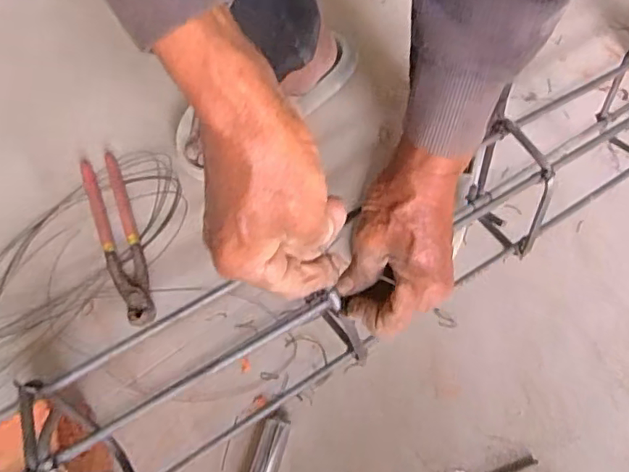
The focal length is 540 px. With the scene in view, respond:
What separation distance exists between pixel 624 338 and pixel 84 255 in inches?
23.99

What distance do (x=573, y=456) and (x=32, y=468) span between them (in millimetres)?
461

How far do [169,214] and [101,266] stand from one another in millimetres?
92

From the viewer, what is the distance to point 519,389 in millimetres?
548

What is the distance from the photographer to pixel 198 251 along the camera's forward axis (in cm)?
64.2

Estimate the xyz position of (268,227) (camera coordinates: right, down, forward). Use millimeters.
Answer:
(-22, -5, 278)

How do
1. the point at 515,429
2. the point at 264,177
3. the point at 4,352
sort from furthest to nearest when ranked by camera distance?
1. the point at 4,352
2. the point at 515,429
3. the point at 264,177

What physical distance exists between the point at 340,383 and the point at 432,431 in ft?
0.348

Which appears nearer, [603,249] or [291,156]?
[291,156]

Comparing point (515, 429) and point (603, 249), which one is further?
point (603, 249)

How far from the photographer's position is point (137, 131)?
0.735m

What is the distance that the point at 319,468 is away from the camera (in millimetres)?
537

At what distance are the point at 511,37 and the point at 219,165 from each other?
0.513 feet

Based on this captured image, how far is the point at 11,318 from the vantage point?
0.622m

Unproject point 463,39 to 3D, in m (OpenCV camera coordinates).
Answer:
(0.074, -0.098, 0.260)

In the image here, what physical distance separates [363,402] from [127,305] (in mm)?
275

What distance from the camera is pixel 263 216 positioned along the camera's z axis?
274 millimetres

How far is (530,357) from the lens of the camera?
560 millimetres

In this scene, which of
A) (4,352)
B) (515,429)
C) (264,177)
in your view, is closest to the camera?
(264,177)

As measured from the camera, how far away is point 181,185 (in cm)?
68.1

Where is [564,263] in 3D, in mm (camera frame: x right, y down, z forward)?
(295, 32, 603)

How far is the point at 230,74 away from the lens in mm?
251

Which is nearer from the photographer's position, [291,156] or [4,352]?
[291,156]
